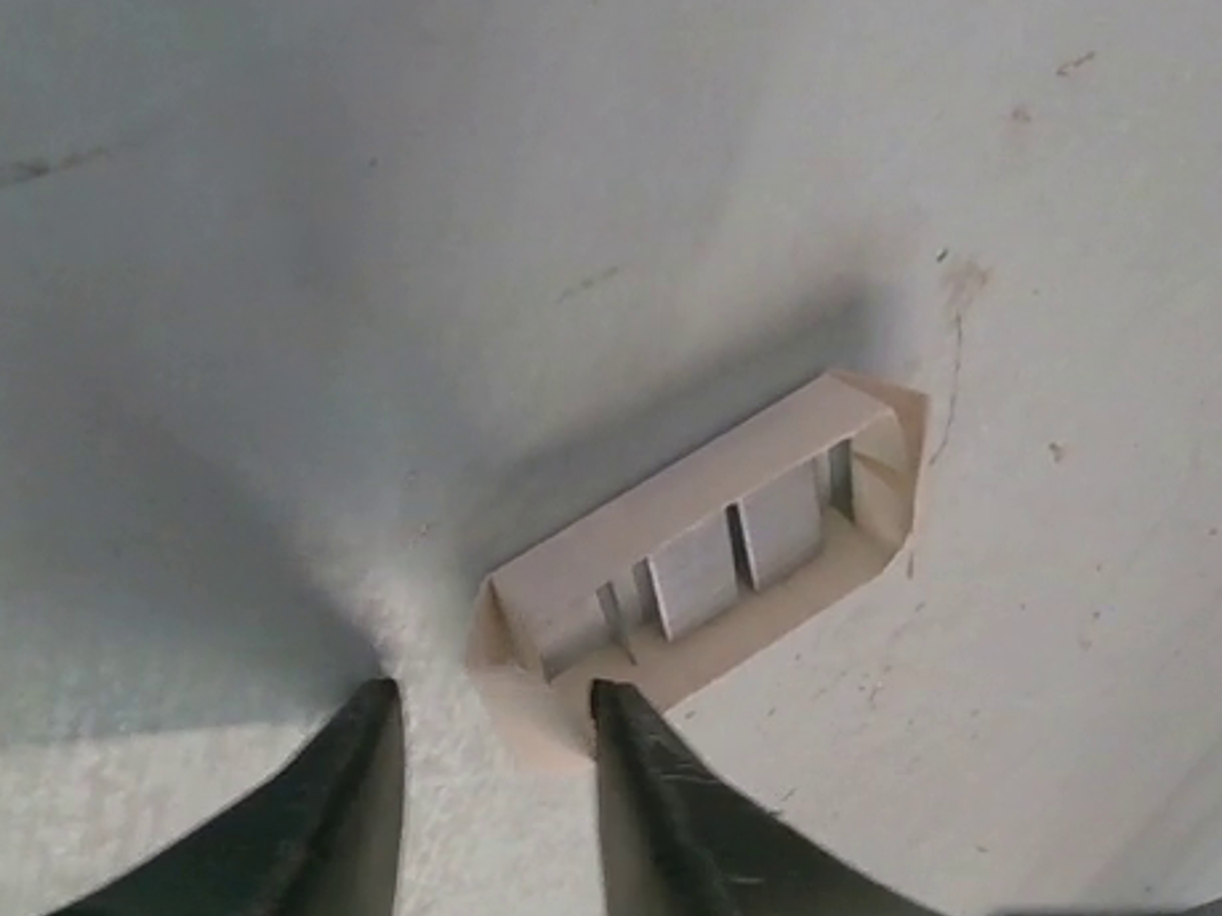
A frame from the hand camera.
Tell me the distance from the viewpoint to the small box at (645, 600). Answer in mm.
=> 157 mm
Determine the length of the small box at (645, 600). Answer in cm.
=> 6.9 cm
